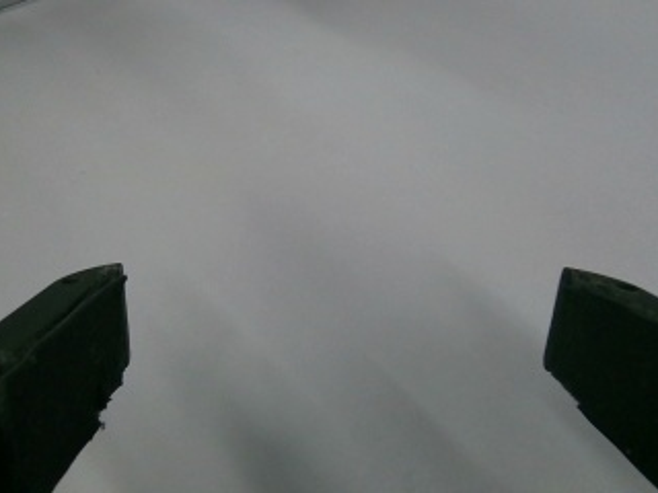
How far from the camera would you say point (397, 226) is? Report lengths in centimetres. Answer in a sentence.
Point (397, 226) has a depth from the camera of 16.7 centimetres.

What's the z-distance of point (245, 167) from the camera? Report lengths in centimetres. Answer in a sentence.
The camera sees point (245, 167) at a depth of 18.3 centimetres.

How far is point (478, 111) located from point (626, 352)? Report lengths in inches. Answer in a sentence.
Point (478, 111) and point (626, 352) sit about 6.1 inches from each other.

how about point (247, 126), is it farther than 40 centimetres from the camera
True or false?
false

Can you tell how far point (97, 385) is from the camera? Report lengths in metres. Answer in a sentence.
Looking through the camera, point (97, 385) is about 0.072 metres away.

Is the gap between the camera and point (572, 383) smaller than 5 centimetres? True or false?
false

